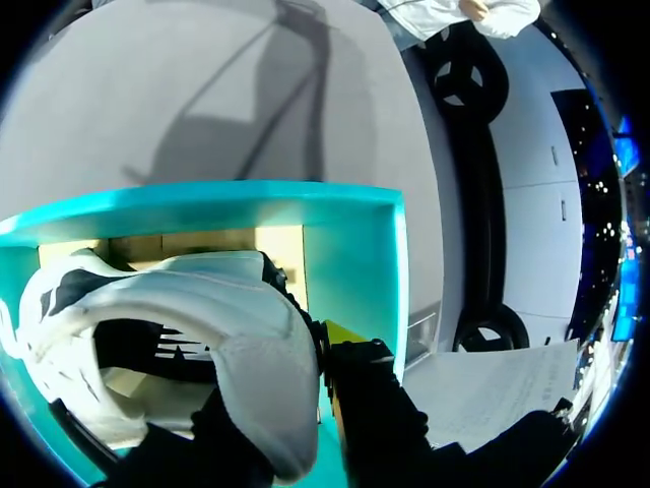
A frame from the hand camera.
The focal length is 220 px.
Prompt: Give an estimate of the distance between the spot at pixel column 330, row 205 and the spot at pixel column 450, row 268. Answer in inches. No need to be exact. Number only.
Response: 70

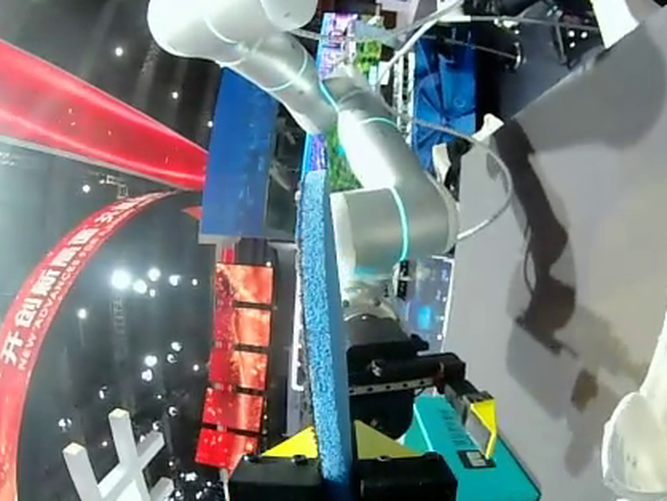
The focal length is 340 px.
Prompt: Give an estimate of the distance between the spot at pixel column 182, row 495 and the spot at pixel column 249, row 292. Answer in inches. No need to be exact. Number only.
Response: 183

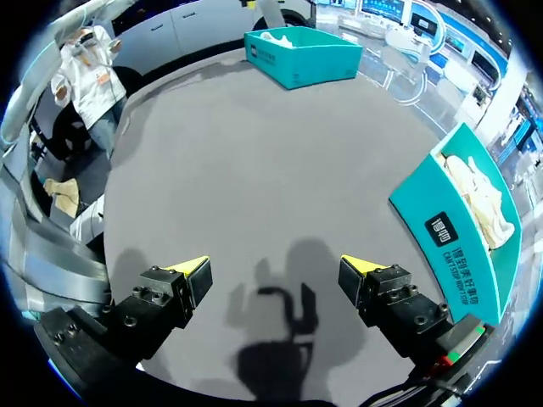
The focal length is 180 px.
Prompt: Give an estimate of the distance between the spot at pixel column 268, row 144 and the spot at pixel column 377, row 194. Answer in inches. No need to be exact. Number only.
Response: 10

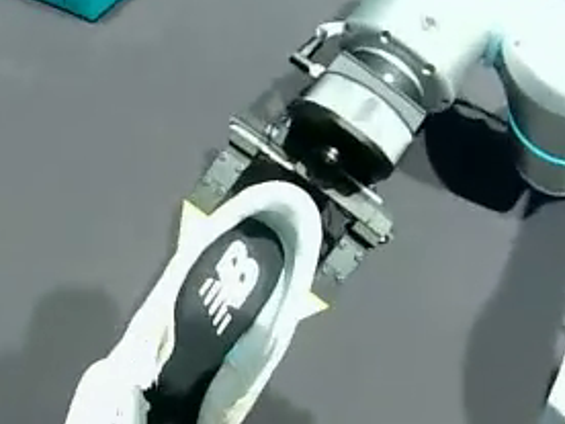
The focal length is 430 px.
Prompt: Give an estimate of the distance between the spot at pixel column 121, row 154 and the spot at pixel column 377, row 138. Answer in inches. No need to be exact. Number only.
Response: 8

